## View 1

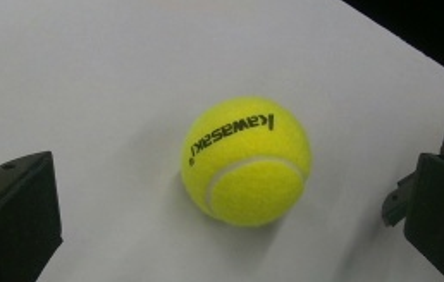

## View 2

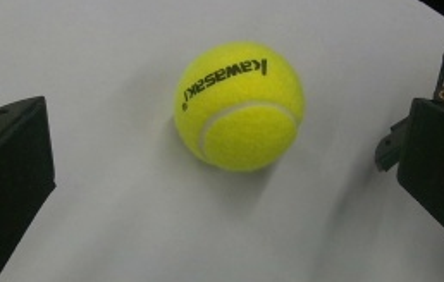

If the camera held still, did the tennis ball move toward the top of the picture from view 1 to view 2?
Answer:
yes
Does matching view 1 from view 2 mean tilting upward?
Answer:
yes
